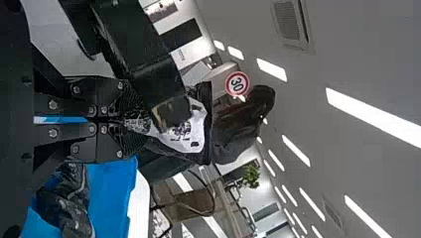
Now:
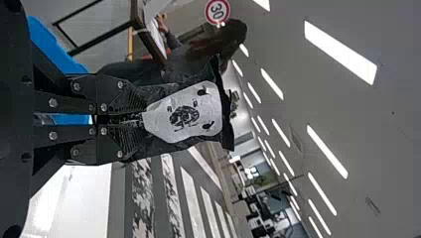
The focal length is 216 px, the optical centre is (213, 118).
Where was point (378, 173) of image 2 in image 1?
out of view
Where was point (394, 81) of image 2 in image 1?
out of view
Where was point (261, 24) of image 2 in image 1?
[279, 93]
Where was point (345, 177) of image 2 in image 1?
out of view
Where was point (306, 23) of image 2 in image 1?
[328, 89]
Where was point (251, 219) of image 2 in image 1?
out of view
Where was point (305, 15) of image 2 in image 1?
[325, 82]
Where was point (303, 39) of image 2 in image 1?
[326, 104]
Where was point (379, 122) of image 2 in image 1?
out of view
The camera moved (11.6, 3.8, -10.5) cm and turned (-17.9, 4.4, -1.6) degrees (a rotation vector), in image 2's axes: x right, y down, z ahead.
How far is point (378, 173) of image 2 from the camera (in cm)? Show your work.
In image 1: out of view, so can't triangulate
Depth by eye ≈ 293.6 cm
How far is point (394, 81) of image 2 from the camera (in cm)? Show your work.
In image 1: out of view, so can't triangulate
Depth by eye ≈ 197.4 cm
